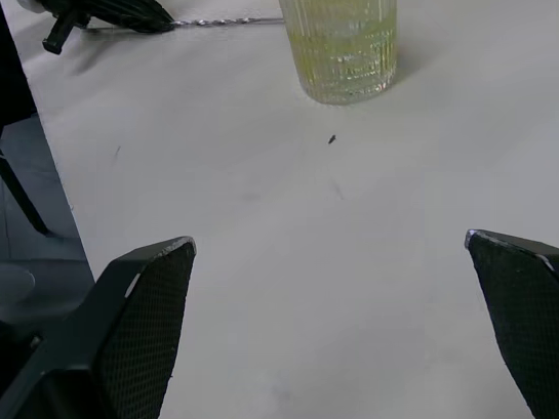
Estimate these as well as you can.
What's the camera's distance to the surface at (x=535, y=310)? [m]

0.074 m

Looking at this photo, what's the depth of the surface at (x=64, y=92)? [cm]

34.5 cm

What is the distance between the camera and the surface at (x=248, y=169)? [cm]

25.2 cm

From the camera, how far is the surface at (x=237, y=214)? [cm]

23.6 cm

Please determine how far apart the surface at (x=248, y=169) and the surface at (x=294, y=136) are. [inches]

1.4 in

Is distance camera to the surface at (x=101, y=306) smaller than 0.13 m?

yes

